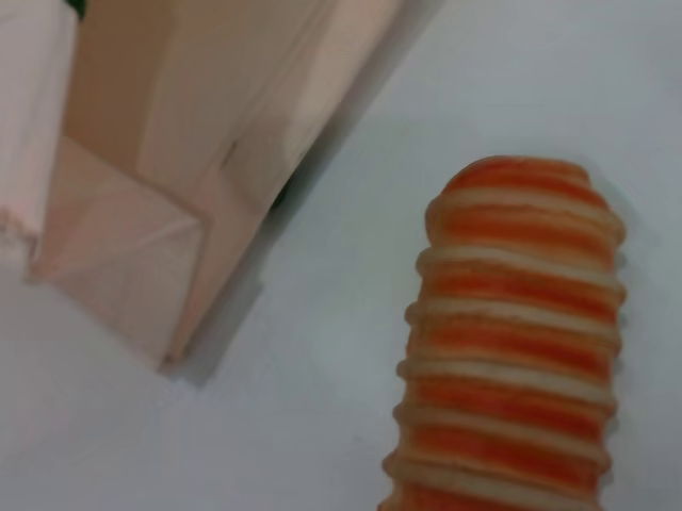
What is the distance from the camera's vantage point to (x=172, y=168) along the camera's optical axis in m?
0.246

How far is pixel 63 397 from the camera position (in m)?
0.238

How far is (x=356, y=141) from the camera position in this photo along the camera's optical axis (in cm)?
24.7

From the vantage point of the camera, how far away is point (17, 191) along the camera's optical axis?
0.554ft

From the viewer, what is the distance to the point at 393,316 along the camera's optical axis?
0.222 metres

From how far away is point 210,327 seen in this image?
235 millimetres

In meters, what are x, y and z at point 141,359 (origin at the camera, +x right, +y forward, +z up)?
(-0.073, 0.230, -0.036)

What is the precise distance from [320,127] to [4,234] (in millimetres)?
111

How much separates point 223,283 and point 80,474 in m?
0.083

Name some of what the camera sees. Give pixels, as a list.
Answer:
- bread (513, 350)

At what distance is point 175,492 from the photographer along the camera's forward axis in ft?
0.715

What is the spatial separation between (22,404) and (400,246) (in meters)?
0.150

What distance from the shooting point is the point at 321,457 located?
0.695 ft

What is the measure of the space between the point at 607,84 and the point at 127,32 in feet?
0.613

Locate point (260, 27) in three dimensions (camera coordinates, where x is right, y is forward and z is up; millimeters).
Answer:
(-34, 249, 88)
